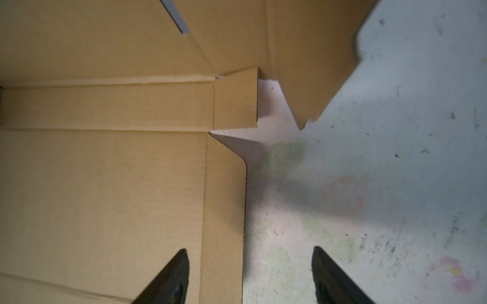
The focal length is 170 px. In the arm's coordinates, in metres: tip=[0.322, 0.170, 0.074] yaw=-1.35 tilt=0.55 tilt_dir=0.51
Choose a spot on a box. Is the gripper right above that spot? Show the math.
Box: pixel (122, 187)
Spot straight below the gripper: (259, 220)
Gap right in the picture ≈ -0.144 m
Gap up in the picture ≈ 0.025 m
Picture right, in the arm's axes = (cos(yaw), sin(yaw)) = (cos(-1.35), sin(-1.35)) = (0.219, -0.976)
Picture up, in the arm's axes = (-sin(yaw), cos(yaw)) = (0.976, 0.219)
Move = gap right · picture right + gap up · picture up = -0.144 · (0.219, -0.976) + 0.025 · (0.976, 0.219) = (-0.007, 0.146) m
Goal = tip + move = (0.322, 0.170) + (-0.007, 0.146) = (0.315, 0.316) m
Length of the move = √((-0.007)² + 0.146²) = 0.146 m
Lined up (within 0.02 m)? 0.146 ≥ 0.02, so no
